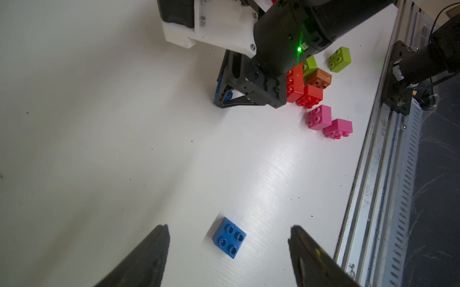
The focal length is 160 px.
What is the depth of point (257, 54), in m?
0.171
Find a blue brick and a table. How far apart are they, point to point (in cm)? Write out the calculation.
Blue brick: pixel (229, 237), depth: about 20.7 cm
Table: pixel (99, 149), depth: about 20.5 cm
Offset in the image plane: about 19.8 cm
Depth offset = 20.7 - 20.5 = 0.2 cm
Total distance = sqrt(offset in the image plane^2 + depth offset^2) = sqrt(19.8^2 + 0.2^2) = 19.8 cm
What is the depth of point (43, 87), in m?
0.205
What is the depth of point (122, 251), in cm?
18.9
